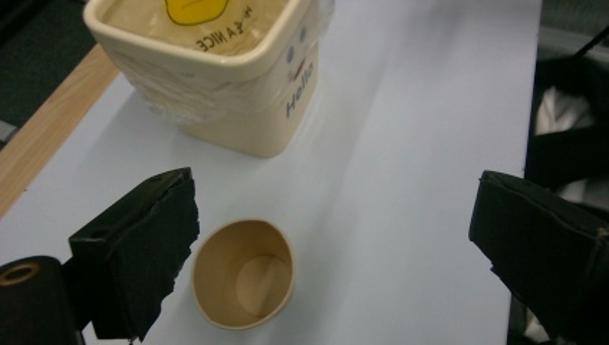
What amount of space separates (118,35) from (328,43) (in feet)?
0.852

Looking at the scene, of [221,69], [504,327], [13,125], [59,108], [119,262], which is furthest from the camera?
[13,125]

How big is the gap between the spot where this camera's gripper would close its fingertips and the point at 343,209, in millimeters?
201

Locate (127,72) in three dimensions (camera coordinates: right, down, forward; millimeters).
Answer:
(-151, -85, 264)

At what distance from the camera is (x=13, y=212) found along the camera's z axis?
34.1cm

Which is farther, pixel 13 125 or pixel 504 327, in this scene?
pixel 13 125

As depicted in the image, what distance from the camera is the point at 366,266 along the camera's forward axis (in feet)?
0.935

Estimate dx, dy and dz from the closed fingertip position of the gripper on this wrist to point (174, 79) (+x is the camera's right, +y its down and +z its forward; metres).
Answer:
(-0.112, -0.081, 0.131)

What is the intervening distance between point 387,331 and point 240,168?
0.211m

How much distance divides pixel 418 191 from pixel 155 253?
0.924 ft

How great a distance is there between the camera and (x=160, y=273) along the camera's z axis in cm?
7.5

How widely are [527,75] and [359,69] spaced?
195mm

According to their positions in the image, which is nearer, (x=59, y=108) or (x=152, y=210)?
(x=152, y=210)

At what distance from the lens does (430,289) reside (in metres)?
0.272

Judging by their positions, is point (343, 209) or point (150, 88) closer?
point (150, 88)

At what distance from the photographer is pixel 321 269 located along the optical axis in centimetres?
28.7

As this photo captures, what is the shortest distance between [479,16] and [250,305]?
17.68 inches

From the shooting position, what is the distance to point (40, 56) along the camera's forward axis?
1.439m

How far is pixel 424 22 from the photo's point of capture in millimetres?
414

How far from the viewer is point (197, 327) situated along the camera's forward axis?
0.898 feet

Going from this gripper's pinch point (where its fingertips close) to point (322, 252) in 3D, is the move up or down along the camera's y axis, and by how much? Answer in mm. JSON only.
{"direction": "down", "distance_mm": 67}

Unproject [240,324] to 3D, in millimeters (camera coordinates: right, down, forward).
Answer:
(-47, 110, 226)

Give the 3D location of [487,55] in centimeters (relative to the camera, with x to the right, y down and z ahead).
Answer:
(22.5, -14.5, 38.1)

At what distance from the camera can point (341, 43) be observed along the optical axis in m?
0.410

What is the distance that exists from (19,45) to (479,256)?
6.756 ft

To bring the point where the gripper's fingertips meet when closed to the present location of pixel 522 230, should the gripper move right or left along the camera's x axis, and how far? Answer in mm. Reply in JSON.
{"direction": "right", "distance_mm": 44}

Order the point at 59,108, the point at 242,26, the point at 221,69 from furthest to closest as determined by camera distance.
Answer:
the point at 59,108 → the point at 242,26 → the point at 221,69
